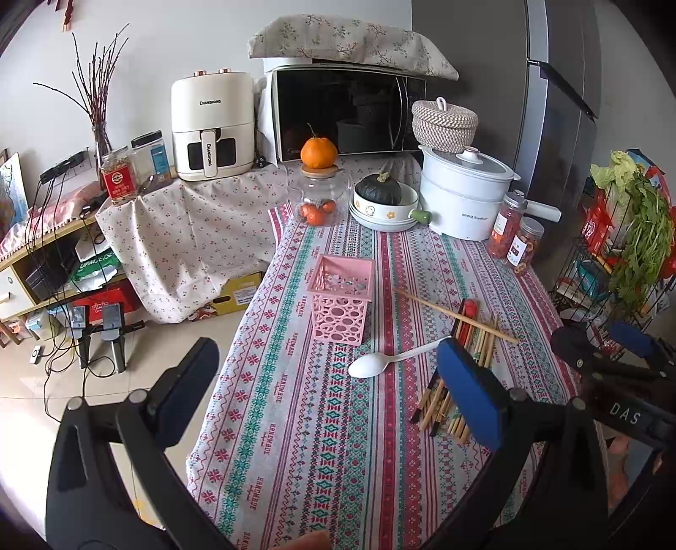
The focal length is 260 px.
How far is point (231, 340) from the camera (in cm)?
71.2
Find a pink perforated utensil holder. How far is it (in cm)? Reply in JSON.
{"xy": [341, 283], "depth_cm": 37.0}
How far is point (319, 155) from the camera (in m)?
0.514
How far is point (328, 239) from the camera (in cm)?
55.1
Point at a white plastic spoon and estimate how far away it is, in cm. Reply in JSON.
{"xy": [369, 365], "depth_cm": 30.9}
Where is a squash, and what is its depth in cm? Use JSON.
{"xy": [376, 188], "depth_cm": 53.5}
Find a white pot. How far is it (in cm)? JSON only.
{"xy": [472, 174], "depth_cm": 43.5}
